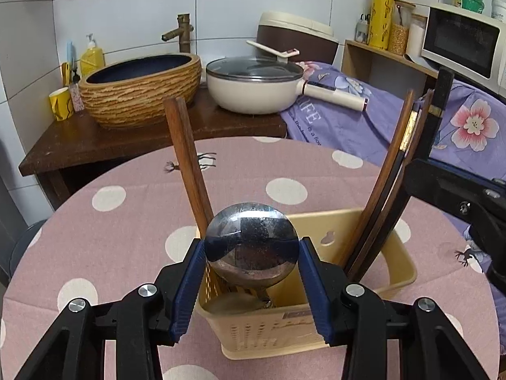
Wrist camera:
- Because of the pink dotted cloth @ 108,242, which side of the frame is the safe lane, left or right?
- Right.
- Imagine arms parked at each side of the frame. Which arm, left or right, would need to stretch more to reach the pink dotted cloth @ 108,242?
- Right.
